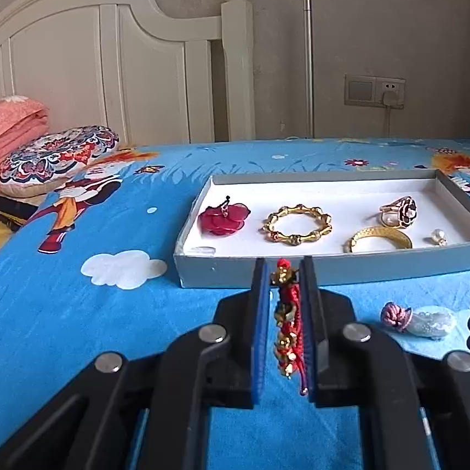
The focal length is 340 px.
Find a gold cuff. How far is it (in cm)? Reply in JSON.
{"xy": [281, 212], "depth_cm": 36.7}
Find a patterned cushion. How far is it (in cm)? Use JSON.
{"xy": [38, 167], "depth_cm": 64.0}
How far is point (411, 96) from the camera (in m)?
0.921
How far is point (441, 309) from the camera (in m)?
0.230
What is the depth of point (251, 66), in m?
0.931
